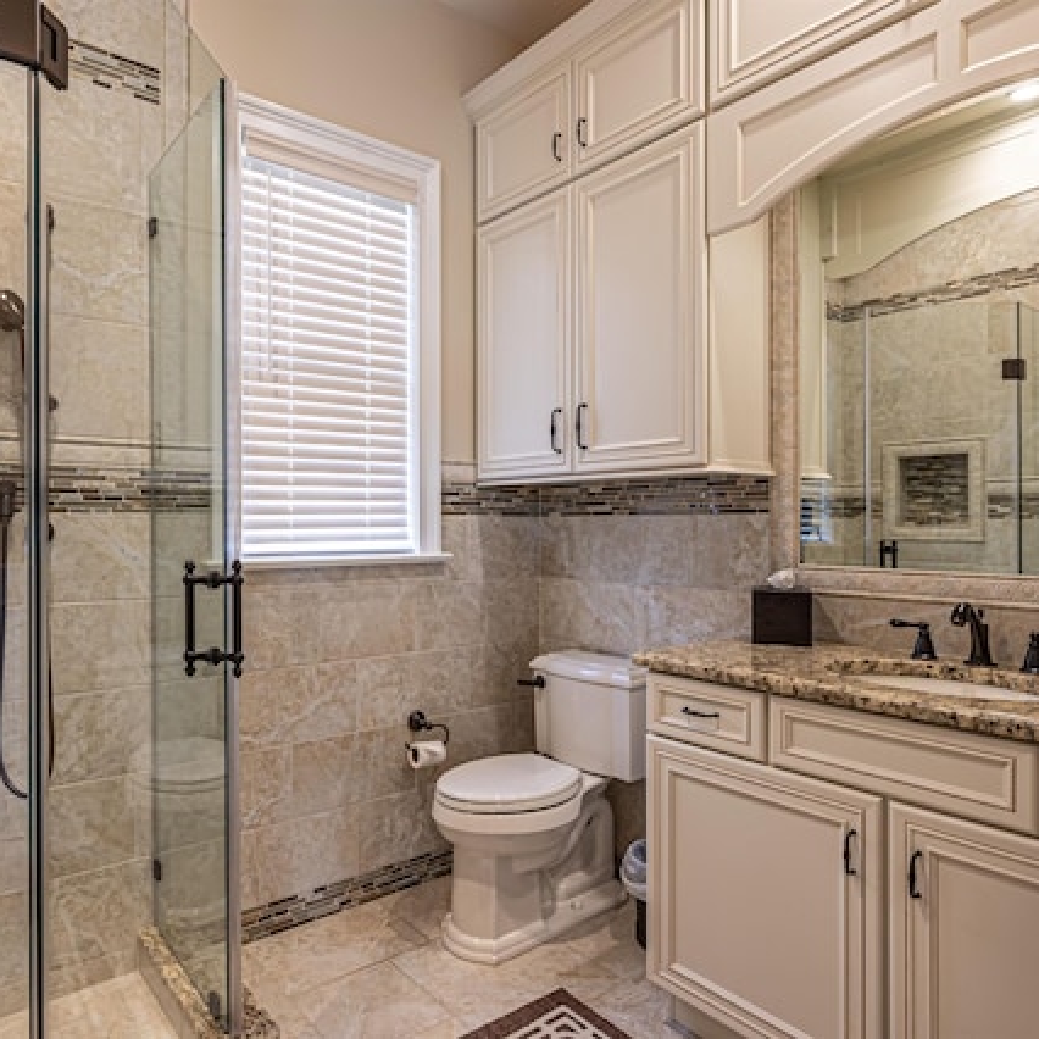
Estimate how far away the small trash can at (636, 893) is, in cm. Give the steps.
Edges: (642, 838), (642, 949)
Actual span ≈ 33.1 cm
Apparent span = 949 - 838 = 111 px
Focal length ≈ 790 px
Depth = focal length × actual span / apparent span = 790 × 33.1 / 111 = 235.6 cm
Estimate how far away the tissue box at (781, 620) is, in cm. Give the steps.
Edges: (750, 616), (812, 616)
Actual span ≈ 16.9 cm
Apparent span = 812 - 750 = 62 px
Depth = focal length × actual span / apparent span = 790 × 16.9 / 62 = 215.3 cm
